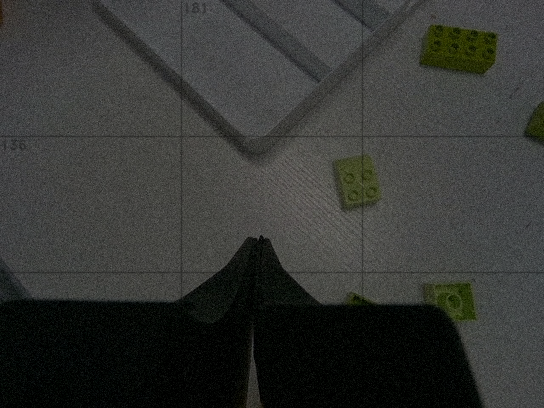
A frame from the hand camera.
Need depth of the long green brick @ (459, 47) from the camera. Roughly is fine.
31 centimeters

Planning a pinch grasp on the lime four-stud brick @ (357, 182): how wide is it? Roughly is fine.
3 centimeters

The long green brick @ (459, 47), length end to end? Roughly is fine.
7 centimeters

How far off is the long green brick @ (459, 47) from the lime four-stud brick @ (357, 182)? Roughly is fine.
16 centimeters

